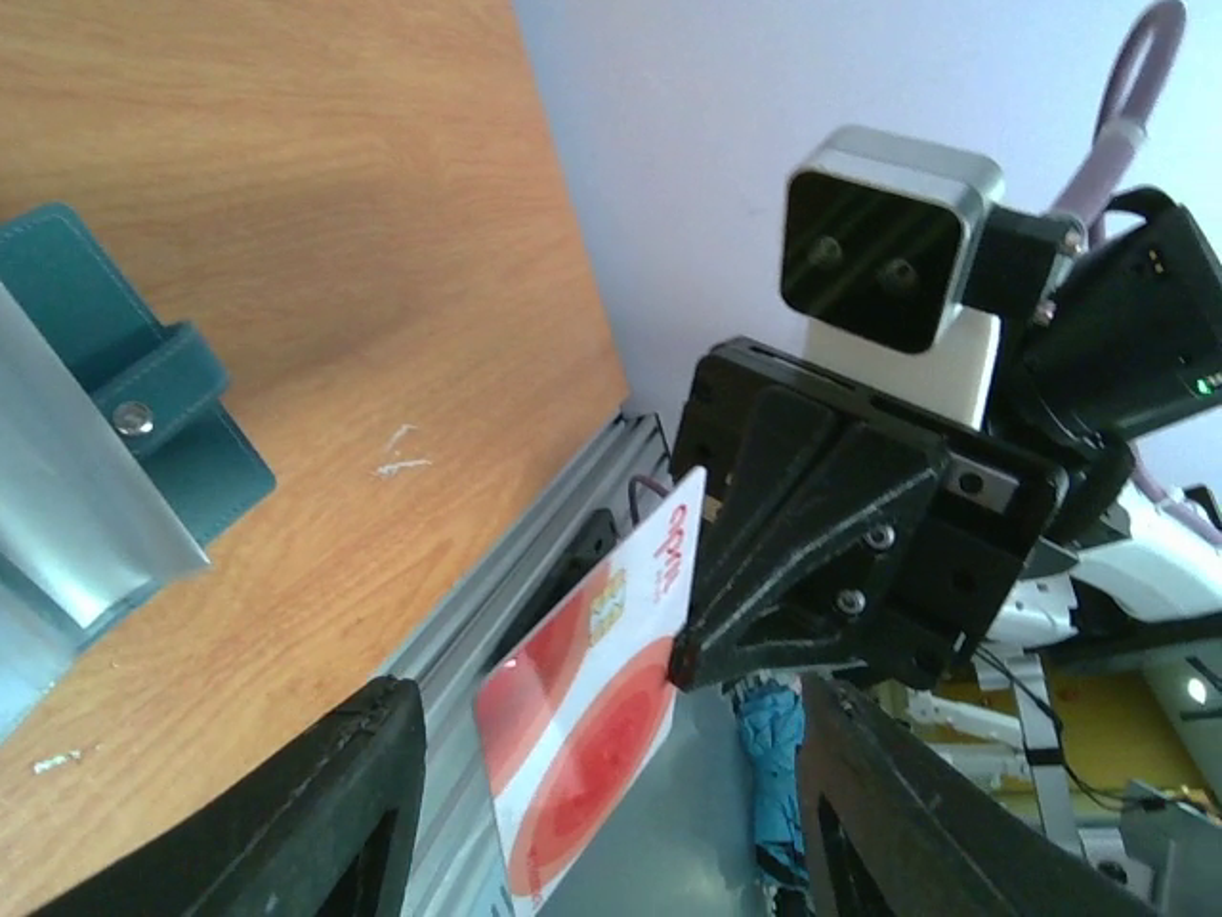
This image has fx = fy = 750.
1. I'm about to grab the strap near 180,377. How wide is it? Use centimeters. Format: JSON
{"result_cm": 2.0}
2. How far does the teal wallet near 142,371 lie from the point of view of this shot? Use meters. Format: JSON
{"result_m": 0.203}
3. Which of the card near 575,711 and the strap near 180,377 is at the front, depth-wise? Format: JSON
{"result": "card"}
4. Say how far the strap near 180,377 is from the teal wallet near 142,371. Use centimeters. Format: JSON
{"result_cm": 1.1}
